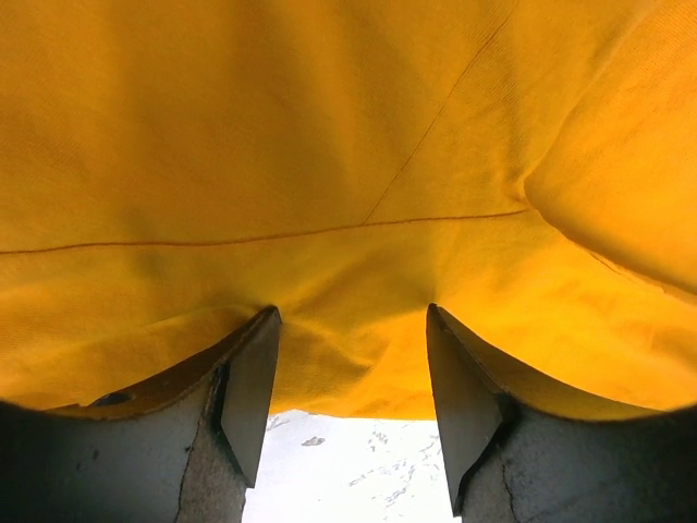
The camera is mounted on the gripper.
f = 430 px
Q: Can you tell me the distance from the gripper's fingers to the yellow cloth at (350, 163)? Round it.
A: 5 cm.
